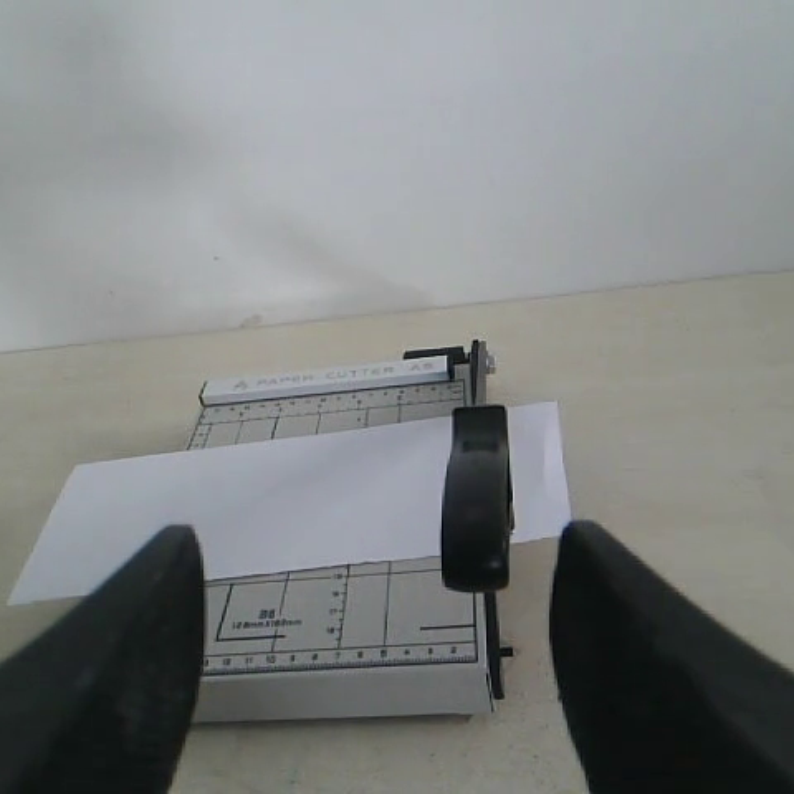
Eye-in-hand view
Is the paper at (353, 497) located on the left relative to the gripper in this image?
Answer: yes
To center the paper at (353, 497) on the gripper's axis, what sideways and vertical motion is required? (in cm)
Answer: left 1.2 and down 14.9
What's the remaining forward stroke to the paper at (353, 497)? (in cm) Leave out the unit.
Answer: 28.2
